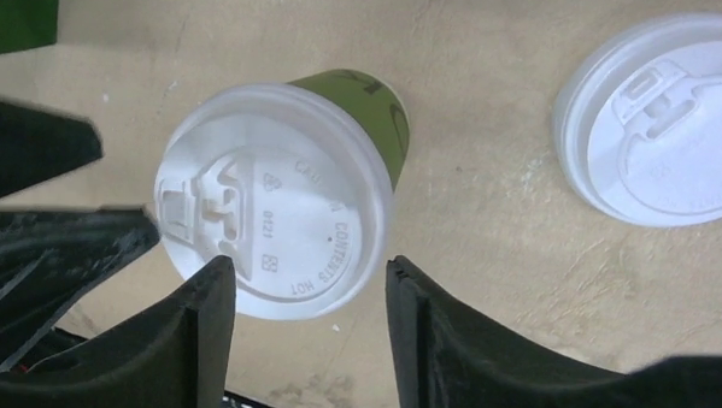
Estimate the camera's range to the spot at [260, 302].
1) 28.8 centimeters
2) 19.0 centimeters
2
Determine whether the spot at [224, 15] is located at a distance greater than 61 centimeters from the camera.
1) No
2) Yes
1
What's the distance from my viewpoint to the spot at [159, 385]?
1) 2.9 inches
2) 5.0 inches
1
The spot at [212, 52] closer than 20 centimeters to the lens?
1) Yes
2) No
2
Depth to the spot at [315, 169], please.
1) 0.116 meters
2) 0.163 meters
2
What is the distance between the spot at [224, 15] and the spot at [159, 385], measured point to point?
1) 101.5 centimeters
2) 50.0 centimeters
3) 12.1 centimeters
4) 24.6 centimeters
4
